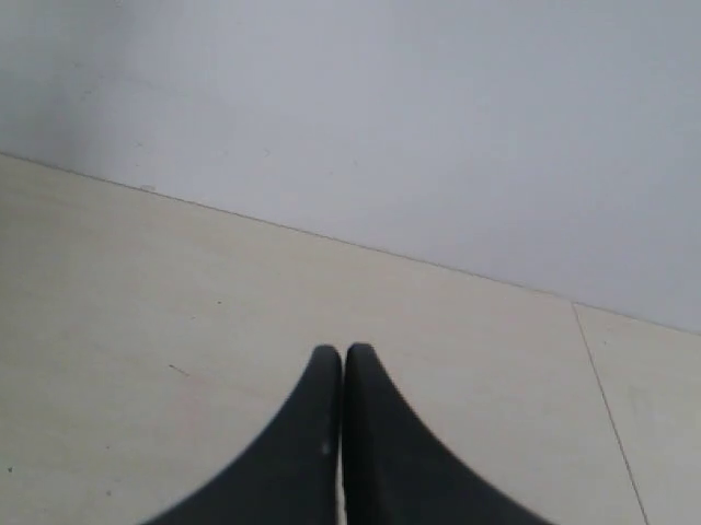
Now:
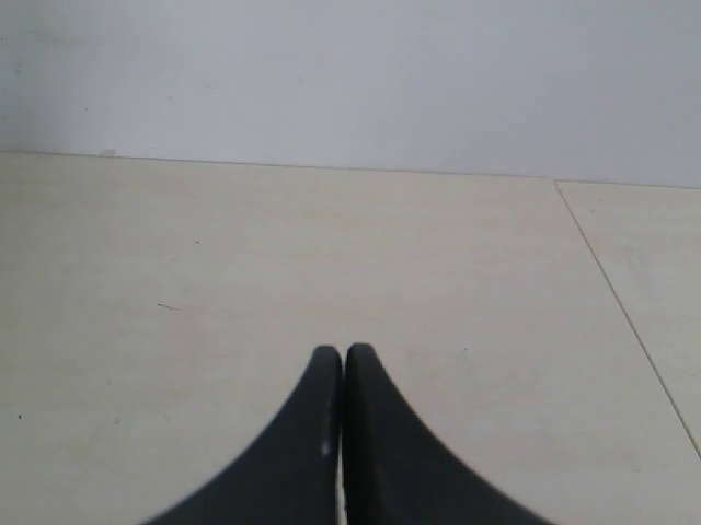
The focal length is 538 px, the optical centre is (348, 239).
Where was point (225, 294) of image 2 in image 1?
[238, 366]
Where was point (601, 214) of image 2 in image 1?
[613, 348]
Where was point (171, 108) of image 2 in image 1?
[221, 162]
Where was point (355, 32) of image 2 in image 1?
[418, 133]
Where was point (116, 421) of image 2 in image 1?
[109, 490]
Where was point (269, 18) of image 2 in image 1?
[341, 104]
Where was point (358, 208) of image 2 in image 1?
[381, 294]
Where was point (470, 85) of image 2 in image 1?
[514, 202]
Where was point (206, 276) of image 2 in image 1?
[223, 341]
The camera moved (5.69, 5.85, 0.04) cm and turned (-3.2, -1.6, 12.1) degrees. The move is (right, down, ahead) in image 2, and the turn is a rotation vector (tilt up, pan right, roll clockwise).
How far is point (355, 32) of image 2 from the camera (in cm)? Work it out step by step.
Match in image 1: (418, 133)
Lens distortion: small
With the camera's turn undone = (418, 133) rotated by (3.2, 1.6, -12.1) degrees = (407, 87)
Shift in y = 87 - 32 = 55 px
Pixels from centre = 87 - 239 = -152 px
Depth = (focal length * move down - pixels from centre * move ahead) / shift = (538 * 5.85 - (-152) * 0.04) / 55 = (3147.3 - (-6.08)) / 55 = 3153.38 / 55 = 57.3 cm
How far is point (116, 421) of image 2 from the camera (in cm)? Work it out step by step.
Match in image 1: (109, 490)
Lens distortion: small
With the camera's turn undone = (109, 490) rotated by (3.2, 1.6, -12.1) degrees = (185, 493)
Shift in y = 493 - 421 = 72 px
Pixels from centre = 493 - 239 = 254 px
Depth = (focal length * move down - pixels from centre * move ahead) / shift = (538 * 5.85 - 254 * 0.04) / 72 = (3147.3 - 10.16) / 72 = 3137.14 / 72 = 43.6 cm
